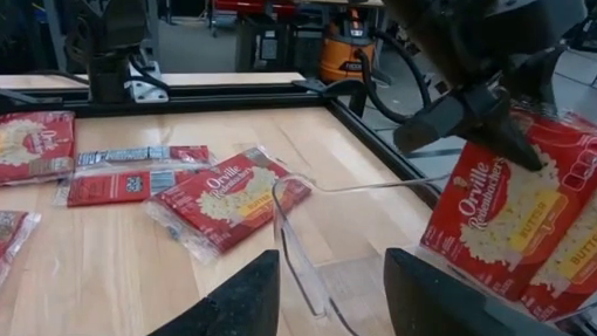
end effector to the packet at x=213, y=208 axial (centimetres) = 27.3
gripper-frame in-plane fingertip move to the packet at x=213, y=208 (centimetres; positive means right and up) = (-9.5, -9.4)
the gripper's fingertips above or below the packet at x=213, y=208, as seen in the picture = below
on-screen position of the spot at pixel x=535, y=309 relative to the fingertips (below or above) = below
